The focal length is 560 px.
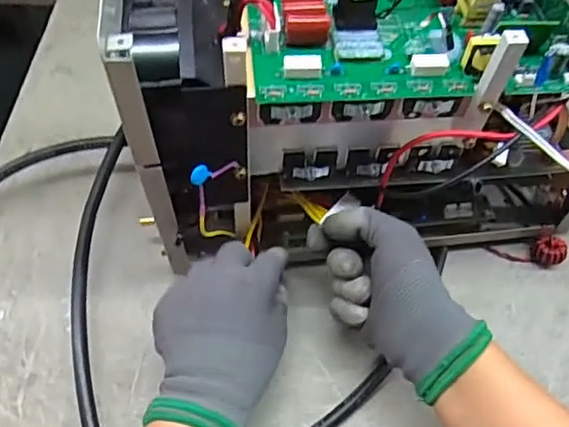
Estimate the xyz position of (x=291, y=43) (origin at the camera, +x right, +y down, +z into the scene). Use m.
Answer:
(0.005, -0.108, 0.357)

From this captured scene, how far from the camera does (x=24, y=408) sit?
42.5 centimetres

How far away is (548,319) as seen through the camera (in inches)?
18.23

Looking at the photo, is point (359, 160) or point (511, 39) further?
point (359, 160)

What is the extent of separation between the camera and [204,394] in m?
0.372

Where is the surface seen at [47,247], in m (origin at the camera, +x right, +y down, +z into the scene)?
(-0.204, 0.029, 0.503)

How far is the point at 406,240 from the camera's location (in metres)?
0.372

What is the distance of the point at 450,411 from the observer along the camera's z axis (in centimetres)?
35.0

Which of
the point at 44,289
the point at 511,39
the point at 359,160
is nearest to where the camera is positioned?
the point at 511,39

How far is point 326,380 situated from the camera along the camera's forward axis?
17.30 inches

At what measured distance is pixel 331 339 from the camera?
45.9cm

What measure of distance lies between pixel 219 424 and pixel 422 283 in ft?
0.513

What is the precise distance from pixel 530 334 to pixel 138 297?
326 mm

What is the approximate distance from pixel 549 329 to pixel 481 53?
250mm

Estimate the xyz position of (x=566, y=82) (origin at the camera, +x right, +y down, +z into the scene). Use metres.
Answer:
(0.181, -0.084, 0.349)

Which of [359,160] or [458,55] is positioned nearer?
[458,55]

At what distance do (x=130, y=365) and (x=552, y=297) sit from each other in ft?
1.157

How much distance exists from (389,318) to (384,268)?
1.33 inches

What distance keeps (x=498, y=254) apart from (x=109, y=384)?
0.340 metres

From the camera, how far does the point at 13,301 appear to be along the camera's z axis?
47.4cm

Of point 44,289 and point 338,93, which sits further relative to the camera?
point 44,289

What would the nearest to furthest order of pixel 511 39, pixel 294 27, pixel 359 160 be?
pixel 511 39
pixel 294 27
pixel 359 160

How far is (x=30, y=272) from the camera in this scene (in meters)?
0.492
